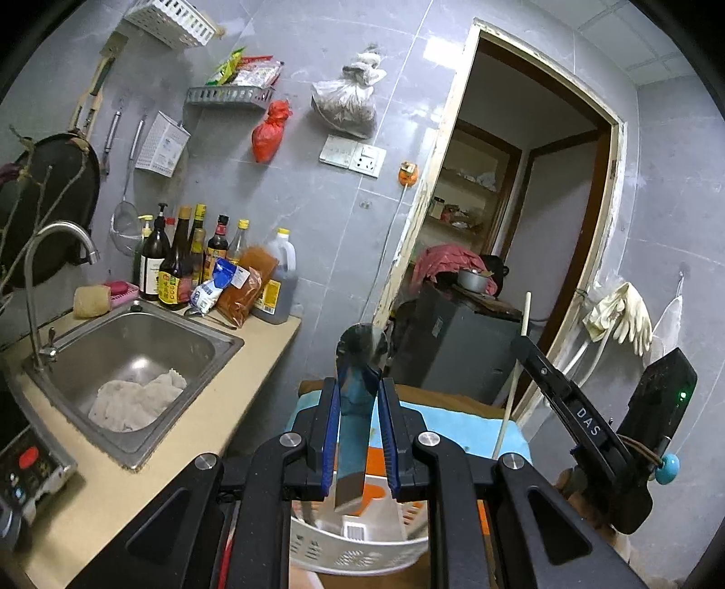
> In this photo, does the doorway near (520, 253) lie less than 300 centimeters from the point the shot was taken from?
yes
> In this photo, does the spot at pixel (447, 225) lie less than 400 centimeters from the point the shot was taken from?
yes
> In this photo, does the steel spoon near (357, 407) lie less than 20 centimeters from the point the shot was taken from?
yes
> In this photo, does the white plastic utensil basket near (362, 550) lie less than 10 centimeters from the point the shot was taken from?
no
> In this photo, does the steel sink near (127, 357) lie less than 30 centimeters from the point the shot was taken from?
no
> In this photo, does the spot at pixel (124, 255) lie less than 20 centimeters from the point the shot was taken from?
no
